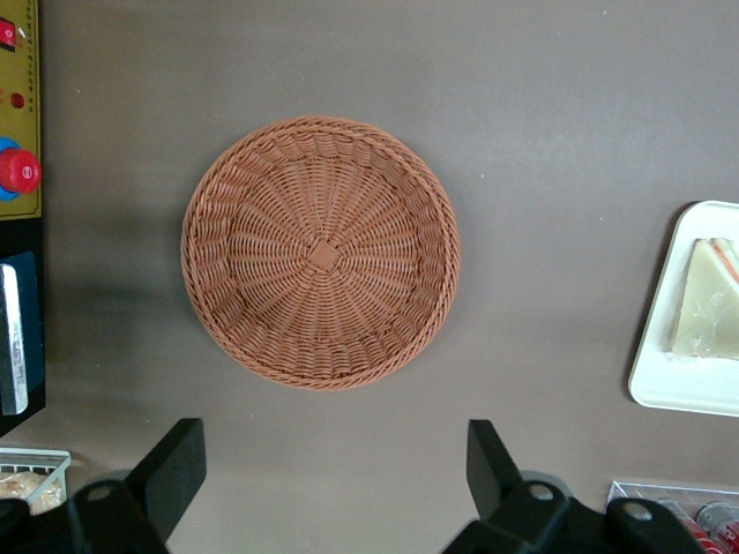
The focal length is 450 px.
What's the camera depth reading for point (236, 458)? 0.592m from the camera.
Distance of point (34, 409) from the lens? 0.509m.
Range to point (131, 443)? Point (131, 443) sits about 0.583m away.
For the log: distance between point (53, 202) and point (260, 360)? About 0.295m, straight-line.
I'd like the distance from the camera to point (53, 202). Depth: 0.504m.
